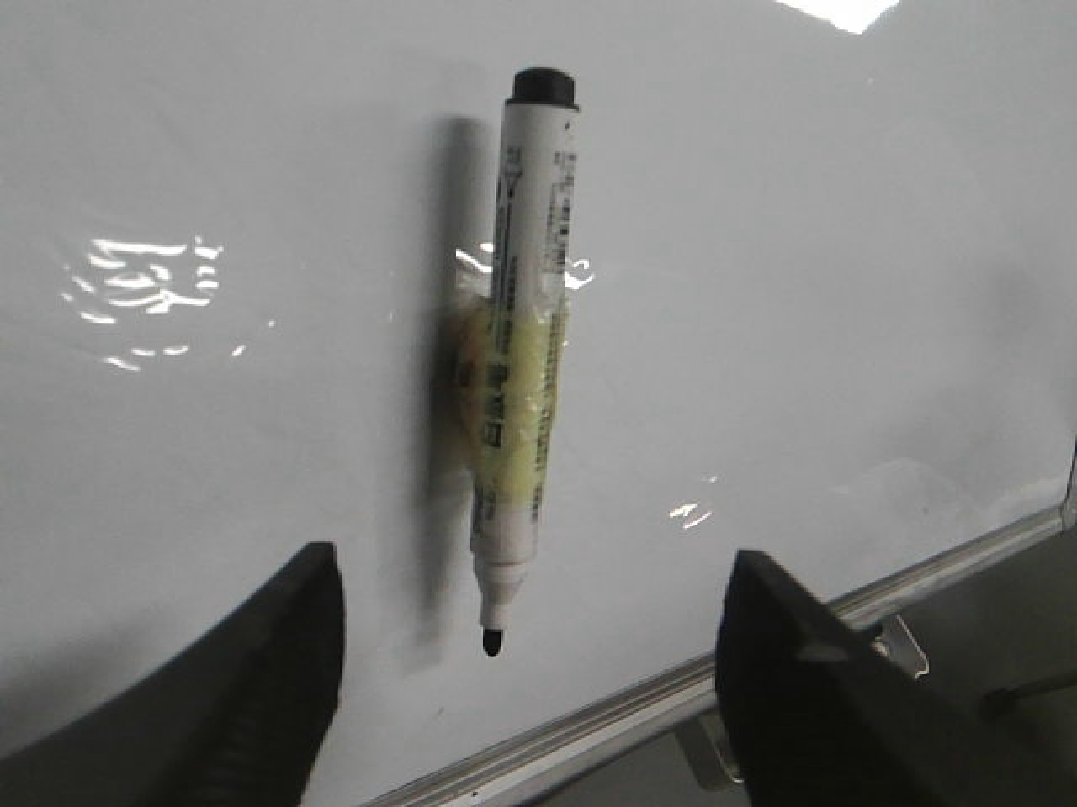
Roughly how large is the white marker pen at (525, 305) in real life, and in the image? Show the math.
Actual span ~ 13.0 cm
Endpoints: (493, 655), (548, 69)
Apparent span = sqrt((548 - 493)**2 + (655 - 69)**2) = 589 px
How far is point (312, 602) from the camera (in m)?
0.09
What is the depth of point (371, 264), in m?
0.16
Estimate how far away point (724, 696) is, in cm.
11.3
